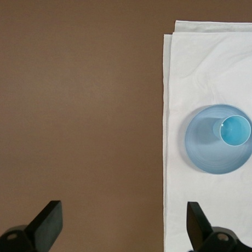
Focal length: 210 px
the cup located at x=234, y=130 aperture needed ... 93 millimeters
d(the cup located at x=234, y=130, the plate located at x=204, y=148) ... 94 millimeters
